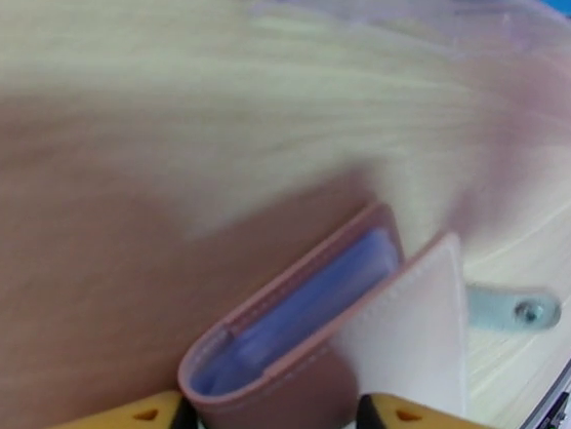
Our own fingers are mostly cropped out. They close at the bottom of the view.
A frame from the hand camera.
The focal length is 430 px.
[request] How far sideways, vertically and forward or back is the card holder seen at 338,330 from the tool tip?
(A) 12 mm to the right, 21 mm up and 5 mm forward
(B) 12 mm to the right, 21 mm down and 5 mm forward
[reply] (A)
